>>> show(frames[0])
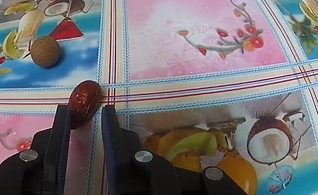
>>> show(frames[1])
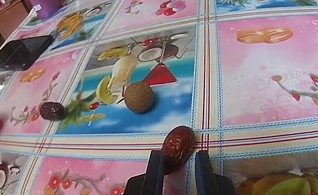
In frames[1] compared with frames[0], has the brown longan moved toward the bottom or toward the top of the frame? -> toward the bottom
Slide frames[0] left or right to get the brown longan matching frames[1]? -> right
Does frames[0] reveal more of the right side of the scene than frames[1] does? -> yes
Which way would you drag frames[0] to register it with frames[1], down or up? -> down
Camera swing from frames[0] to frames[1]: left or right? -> left
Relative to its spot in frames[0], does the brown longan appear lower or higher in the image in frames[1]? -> lower
